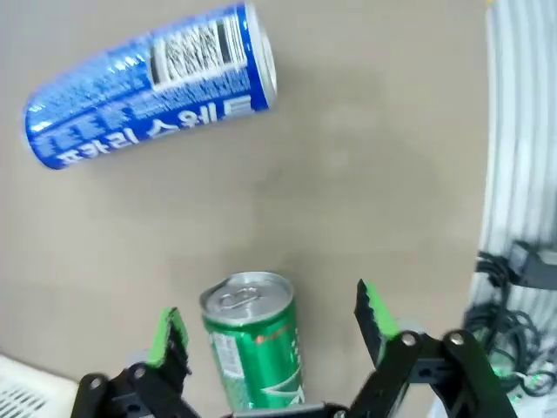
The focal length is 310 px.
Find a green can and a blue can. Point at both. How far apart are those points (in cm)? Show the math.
Green can: pixel (253, 350), depth ≈ 15.3 cm
Blue can: pixel (149, 86), depth ≈ 11.4 cm
Difference across the image ≈ 12.9 cm
Depth difference = 15.3 - 11.4 = 3.9 cm
Distance = √(difference across the image² + depth difference²) = √(12.9² + 3.9²) = 13.5 cm
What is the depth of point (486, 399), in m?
0.07
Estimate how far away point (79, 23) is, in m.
0.16
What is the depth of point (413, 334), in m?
0.10
